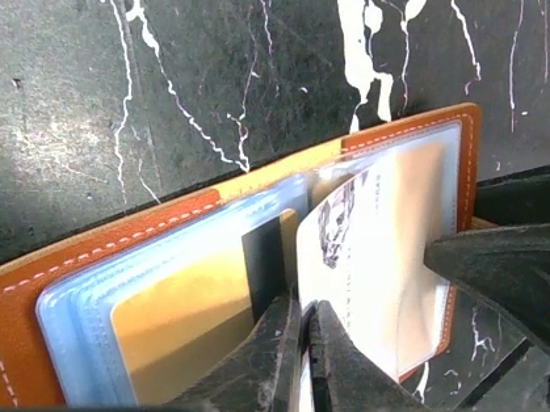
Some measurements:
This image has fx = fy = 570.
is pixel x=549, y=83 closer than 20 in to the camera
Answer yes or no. Yes.
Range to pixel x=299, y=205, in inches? 5.9
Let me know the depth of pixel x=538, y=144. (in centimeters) 24.9
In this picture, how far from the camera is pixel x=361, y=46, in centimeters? 15.7
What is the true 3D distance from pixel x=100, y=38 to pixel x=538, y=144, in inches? 8.1
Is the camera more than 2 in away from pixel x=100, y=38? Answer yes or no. Yes.
